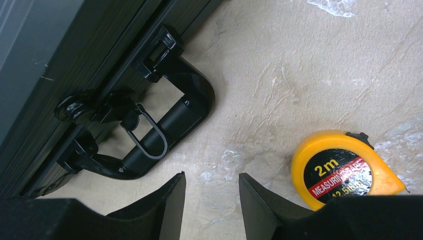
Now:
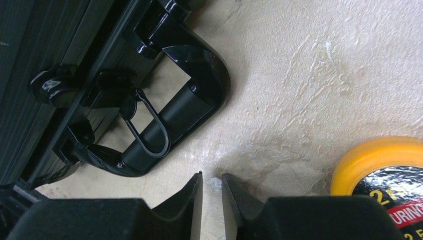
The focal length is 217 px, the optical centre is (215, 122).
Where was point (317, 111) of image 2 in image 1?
[279, 116]
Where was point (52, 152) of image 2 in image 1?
[55, 164]
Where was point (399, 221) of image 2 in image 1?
[332, 184]
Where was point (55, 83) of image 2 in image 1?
[78, 105]
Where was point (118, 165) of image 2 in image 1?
[120, 170]
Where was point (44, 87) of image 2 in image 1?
[68, 108]
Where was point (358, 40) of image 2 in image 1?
[302, 66]
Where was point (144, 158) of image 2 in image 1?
[142, 162]
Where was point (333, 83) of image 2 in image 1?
[288, 95]
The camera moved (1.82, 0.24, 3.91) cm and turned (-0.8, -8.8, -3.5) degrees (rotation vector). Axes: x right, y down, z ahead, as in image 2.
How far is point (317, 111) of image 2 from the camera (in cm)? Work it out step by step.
In image 1: (279, 116)
Lens distortion: small
With the camera's turn undone = (279, 116) rotated by (0.8, 8.8, 3.5) degrees = (318, 118)
Parallax in y = 118 - 111 = 7 px, too small to triangulate
Estimated depth ≈ 11.9 cm
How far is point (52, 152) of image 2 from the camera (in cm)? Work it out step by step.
In image 1: (55, 164)
Lens distortion: small
With the camera's turn undone = (55, 164) rotated by (0.8, 8.8, 3.5) degrees = (100, 149)
Parallax in x = 100 - 52 = 48 px
Pixels from centre = 100 - 215 = -115 px
Depth = (focal length × move right - pixels from centre × move ahead) / parallax = (217 × 1.82 - (-115) × 3.91) / 48 = (394.94 - (-449.65)) / 48 = 844.59 / 48 = 17.6 cm
